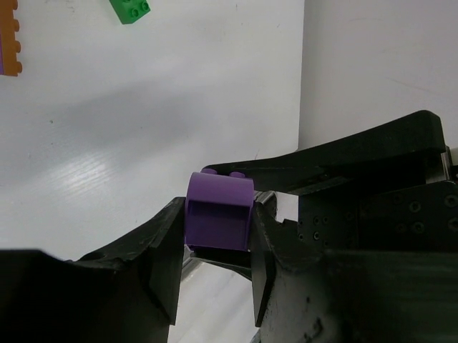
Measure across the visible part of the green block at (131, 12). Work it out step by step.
Actual size: about 3.4 cm
Opposite edges: (116, 12), (148, 12)
Size in pixels = 148 - 116 = 32 px
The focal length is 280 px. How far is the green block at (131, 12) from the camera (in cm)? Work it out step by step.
Distance = focal length * actual size / size in pixels = 280 * 3.4 / 32 = 29.8 cm
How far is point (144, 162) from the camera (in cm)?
39.1
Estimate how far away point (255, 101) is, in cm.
57.7
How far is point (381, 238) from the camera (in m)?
0.14
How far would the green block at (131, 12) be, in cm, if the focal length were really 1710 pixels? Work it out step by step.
Distance = focal length * actual size / size in pixels = 1710 * 3.4 / 32 = 181.7 cm
